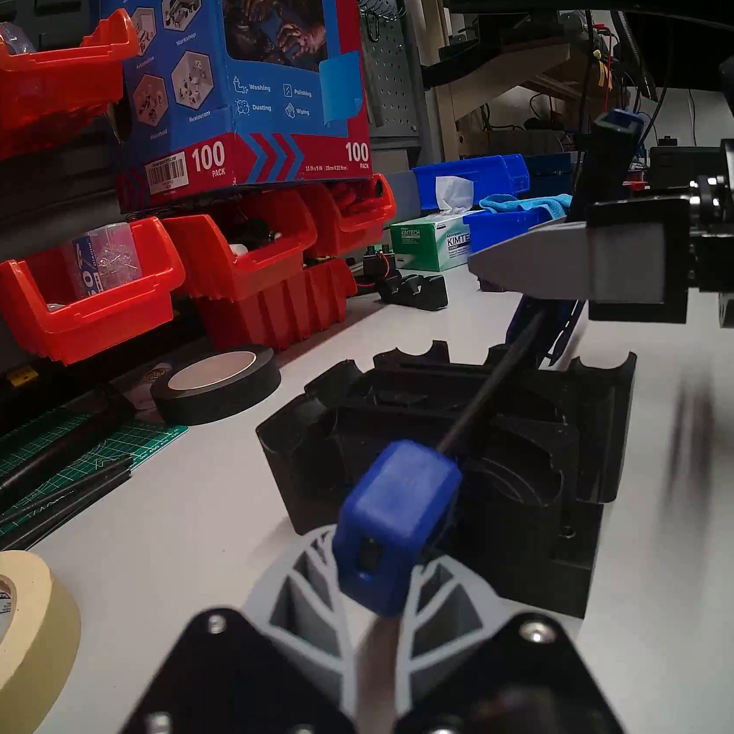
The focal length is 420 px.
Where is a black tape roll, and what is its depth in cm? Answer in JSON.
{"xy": [212, 388], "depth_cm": 32.4}
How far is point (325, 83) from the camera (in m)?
0.327
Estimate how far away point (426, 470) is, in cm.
11.2
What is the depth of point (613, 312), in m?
0.138
